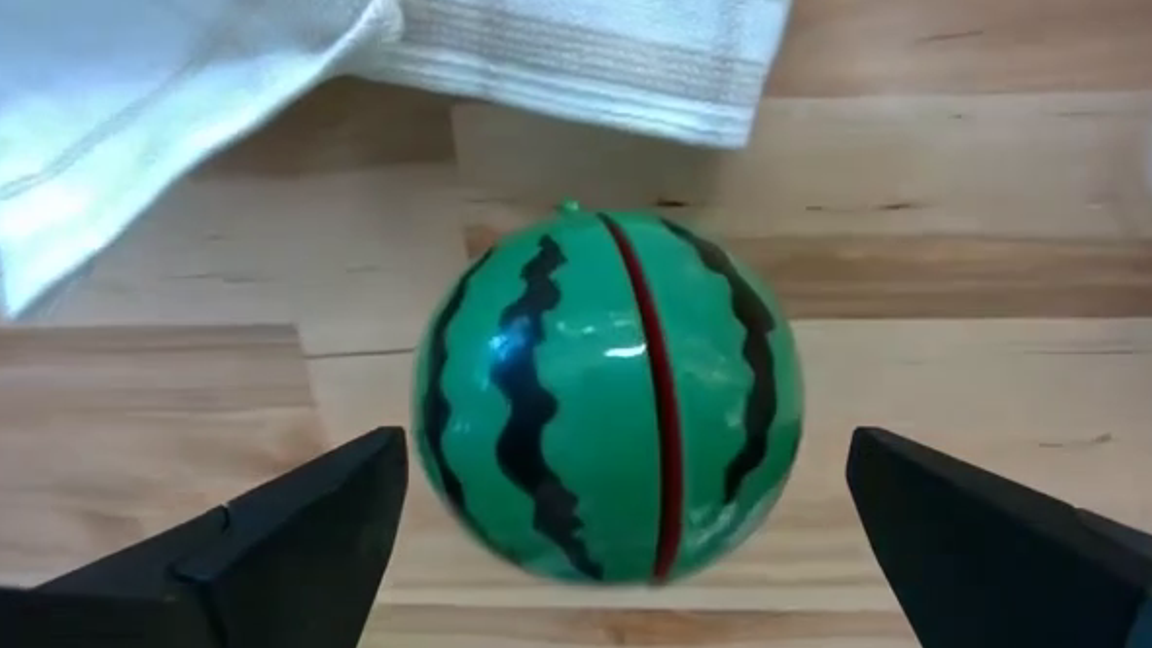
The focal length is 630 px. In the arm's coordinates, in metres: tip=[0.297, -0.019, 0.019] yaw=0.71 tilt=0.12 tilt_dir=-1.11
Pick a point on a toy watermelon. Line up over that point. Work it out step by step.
Toy watermelon: at (610, 399)
Going straight down, the gripper lands at: (642, 460)
Gap right in the image ~ -0.005 m
Gap up in the image ~ 0.026 m
Image right, in the arm's axes = (cos(yaw), sin(yaw)) = (cos(0.71), sin(0.71)) = (0.758, 0.652)
Image up, in the arm's axes = (-sin(yaw), cos(yaw)) = (-0.652, 0.758)
Move = gap right * image right + gap up * image up = -0.005 * (0.758, 0.652) + 0.026 * (-0.652, 0.758) = (-0.021, 0.016) m
Goal = tip + move = (0.297, -0.019) + (-0.021, 0.016) = (0.276, -0.003) m
Length of the move = sqrt((-0.021)**2 + 0.016**2) = 0.026 m
Lined up before moving (within 0.02 m)? 0.026 >= 0.02, so no
